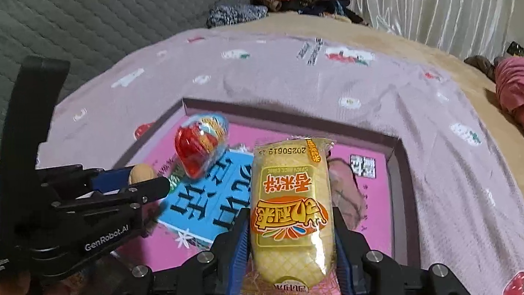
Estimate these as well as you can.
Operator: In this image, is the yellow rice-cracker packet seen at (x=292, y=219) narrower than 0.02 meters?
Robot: no
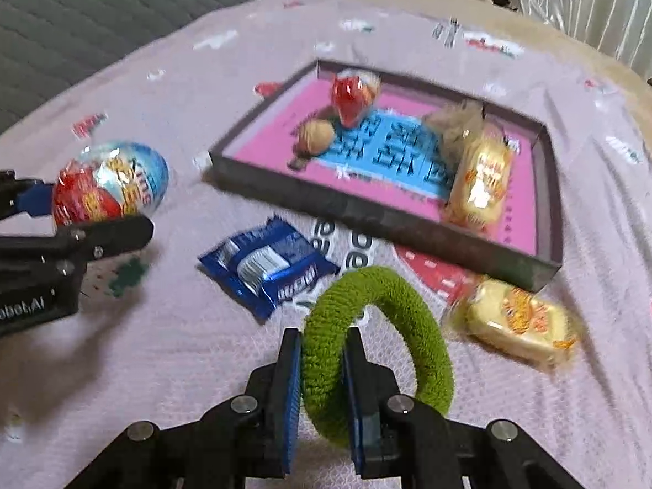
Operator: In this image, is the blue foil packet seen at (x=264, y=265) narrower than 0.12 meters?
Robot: yes
